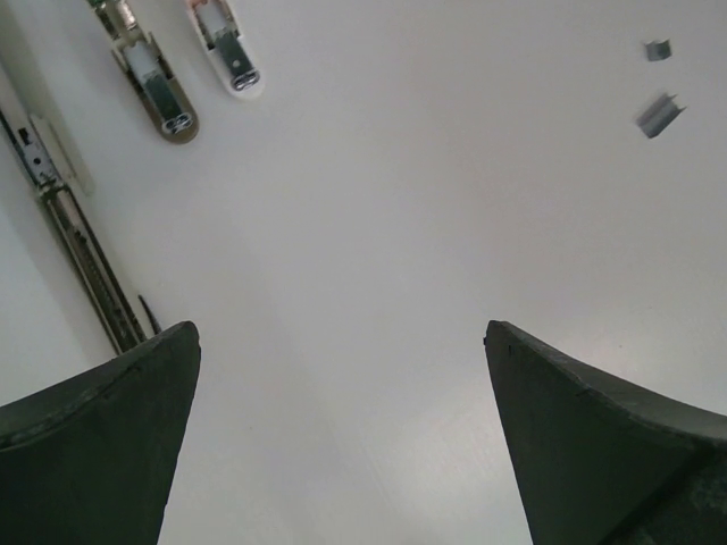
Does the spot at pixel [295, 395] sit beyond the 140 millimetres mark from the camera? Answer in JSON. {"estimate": true}
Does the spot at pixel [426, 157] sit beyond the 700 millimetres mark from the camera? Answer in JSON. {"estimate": false}
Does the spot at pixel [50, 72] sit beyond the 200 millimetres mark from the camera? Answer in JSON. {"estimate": true}
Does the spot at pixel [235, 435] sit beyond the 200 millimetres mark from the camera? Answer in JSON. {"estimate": true}
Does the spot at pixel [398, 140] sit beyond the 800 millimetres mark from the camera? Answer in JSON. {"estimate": false}
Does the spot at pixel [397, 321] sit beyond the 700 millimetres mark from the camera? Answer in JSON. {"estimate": false}
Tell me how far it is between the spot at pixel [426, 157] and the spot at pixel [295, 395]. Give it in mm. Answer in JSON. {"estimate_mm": 187}
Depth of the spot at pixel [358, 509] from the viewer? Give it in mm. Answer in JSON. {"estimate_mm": 332}
